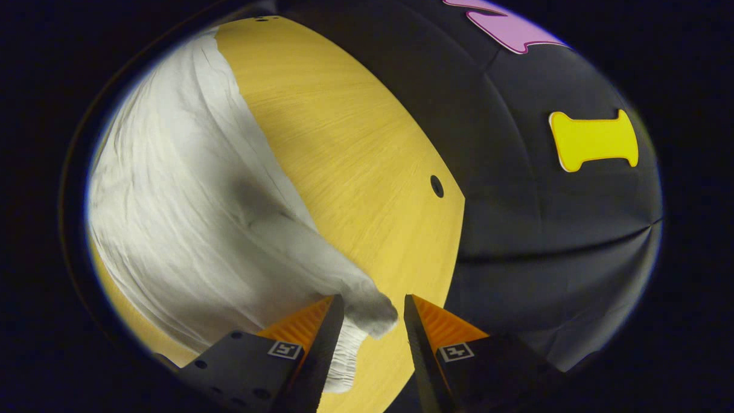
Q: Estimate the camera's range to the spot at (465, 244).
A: ~53.3 centimetres.
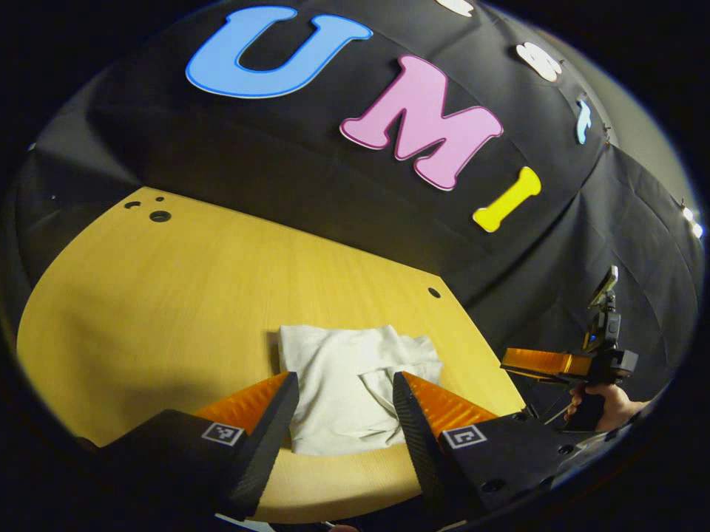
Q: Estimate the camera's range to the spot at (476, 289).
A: ~93.9 centimetres.
